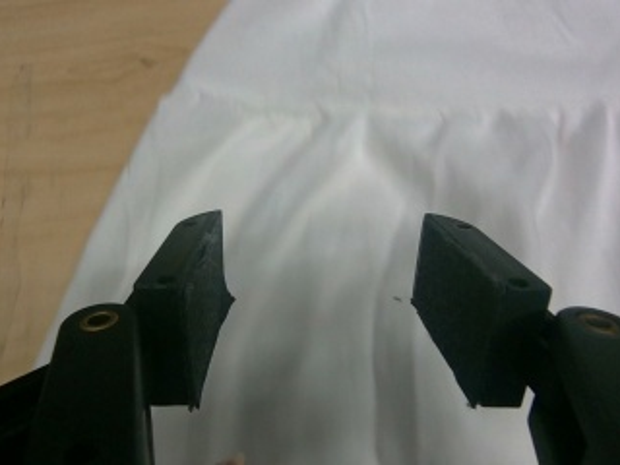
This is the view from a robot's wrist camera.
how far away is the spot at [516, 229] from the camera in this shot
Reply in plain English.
The spot at [516, 229] has a depth from the camera of 17.2cm.
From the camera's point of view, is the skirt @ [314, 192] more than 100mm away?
Yes
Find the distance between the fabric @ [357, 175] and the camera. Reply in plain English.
Along the camera's viewing axis, the fabric @ [357, 175] is 18.2cm out.
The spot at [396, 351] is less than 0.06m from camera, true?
No
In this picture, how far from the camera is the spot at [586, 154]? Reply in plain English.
The spot at [586, 154] lies at roughly 19.1cm from the camera.
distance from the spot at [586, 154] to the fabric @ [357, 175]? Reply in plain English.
The straight-line distance between the spot at [586, 154] and the fabric @ [357, 175] is 10.1cm.
